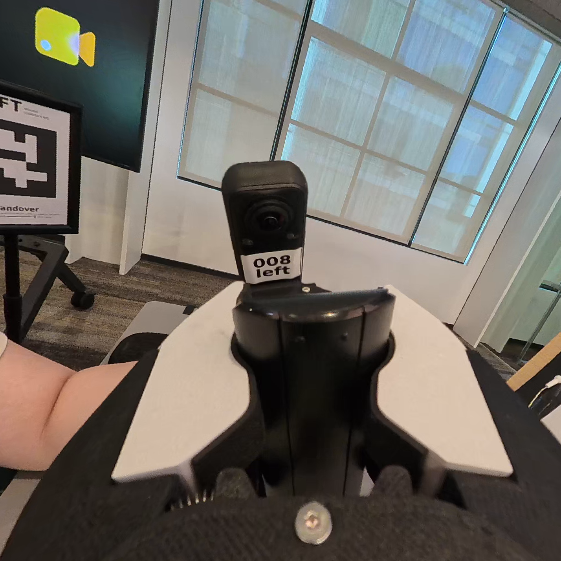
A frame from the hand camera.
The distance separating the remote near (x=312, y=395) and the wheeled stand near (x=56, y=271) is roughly 1.708 meters.
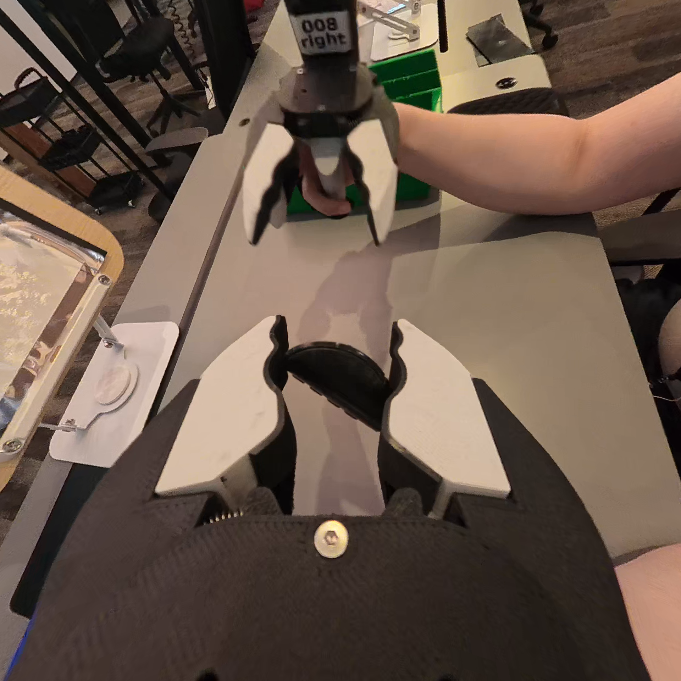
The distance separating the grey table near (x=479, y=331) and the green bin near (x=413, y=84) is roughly 0.445 meters.
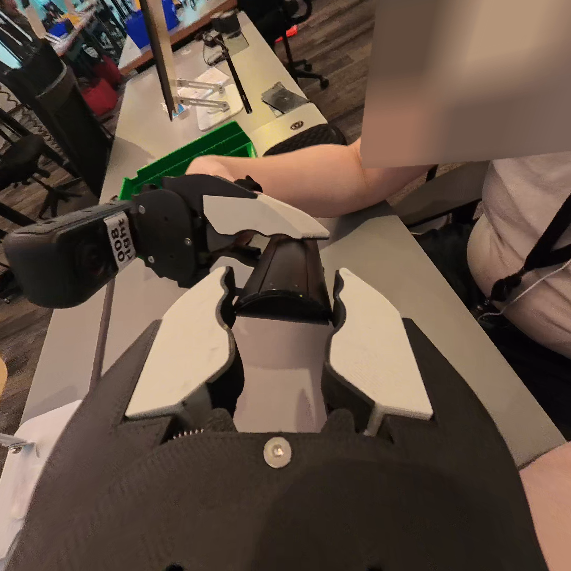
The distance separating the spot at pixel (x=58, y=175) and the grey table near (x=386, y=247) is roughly 4.075 meters.
